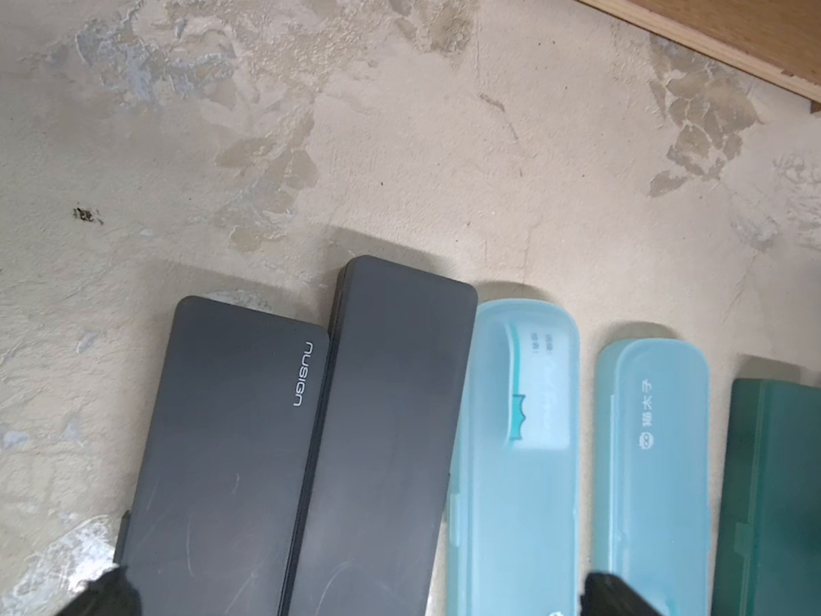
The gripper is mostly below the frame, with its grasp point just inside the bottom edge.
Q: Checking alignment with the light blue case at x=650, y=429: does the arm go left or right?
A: right
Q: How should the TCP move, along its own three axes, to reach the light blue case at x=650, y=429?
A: right by 6.7 inches, down by 3.3 inches and forward by 6.2 inches
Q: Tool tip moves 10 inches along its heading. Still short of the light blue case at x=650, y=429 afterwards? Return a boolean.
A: false
